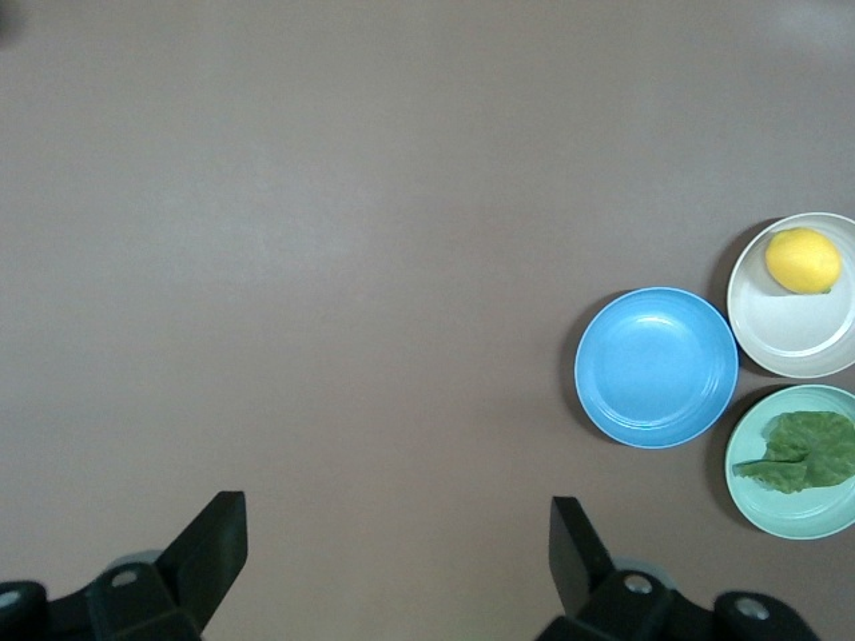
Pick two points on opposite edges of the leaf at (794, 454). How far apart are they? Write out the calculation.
Physical size ≈ 9.9 cm
Opposite edges: (794, 413), (794, 492)
Size in the image = 492 − 413 = 79 px
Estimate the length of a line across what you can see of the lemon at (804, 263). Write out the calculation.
Physical size ≈ 7.3 cm
Opposite edges: (804, 227), (804, 293)
Size in the image = 293 − 227 = 66 px
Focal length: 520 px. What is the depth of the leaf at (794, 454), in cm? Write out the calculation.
Distance = focal length × physical size ÷ size in the image = 520 × 9.9 ÷ 79 = 65.2 cm
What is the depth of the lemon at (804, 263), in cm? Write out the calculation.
Distance = focal length × physical size ÷ size in the image = 520 × 7.3 ÷ 66 = 57.5 cm
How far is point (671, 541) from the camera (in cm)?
66.7
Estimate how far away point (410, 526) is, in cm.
66.9
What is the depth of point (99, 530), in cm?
67.5
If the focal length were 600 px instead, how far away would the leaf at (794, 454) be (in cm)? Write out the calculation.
Distance = focal length × physical size ÷ size in the image = 600 × 9.9 ÷ 79 = 75.2 cm
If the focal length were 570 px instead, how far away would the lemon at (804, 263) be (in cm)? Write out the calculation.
Distance = focal length × physical size ÷ size in the image = 570 × 7.3 ÷ 66 = 63.0 cm
